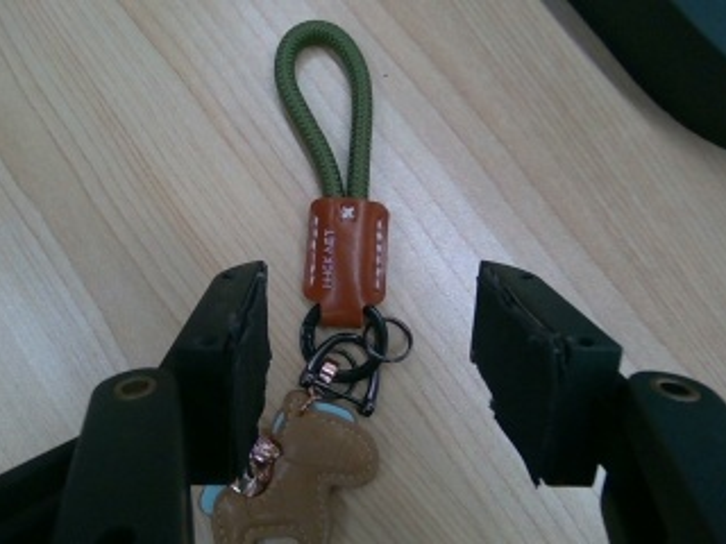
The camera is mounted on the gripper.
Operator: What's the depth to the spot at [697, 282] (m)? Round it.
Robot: 0.17
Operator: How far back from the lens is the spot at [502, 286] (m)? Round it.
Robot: 0.09
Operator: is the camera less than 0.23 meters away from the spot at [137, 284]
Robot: yep
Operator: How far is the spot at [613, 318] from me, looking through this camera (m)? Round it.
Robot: 0.17
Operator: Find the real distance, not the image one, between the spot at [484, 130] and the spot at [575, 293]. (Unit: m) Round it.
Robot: 0.06
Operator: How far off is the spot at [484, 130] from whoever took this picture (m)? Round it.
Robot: 0.17
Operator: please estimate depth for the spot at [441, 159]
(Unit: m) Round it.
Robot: 0.17
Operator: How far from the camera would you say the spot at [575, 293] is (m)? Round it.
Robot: 0.17
